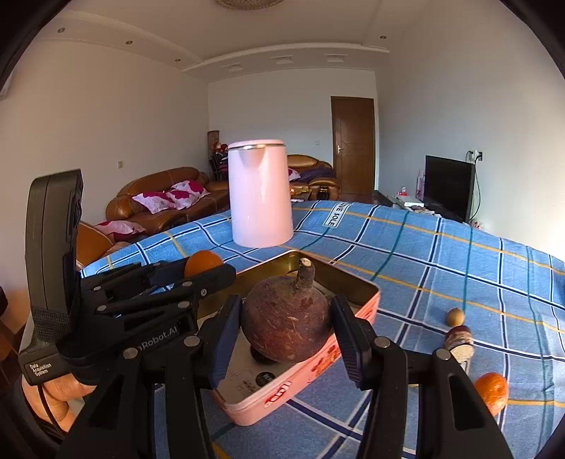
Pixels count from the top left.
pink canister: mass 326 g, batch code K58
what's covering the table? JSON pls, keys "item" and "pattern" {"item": "cloth", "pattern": "checked"}
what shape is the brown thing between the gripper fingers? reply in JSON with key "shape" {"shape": "round"}
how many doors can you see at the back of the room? just one
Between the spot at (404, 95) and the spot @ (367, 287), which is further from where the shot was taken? spot at (404, 95)
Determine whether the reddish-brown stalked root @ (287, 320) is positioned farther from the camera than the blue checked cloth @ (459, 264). no
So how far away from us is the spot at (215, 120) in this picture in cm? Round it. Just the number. 391
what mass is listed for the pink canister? 326 g
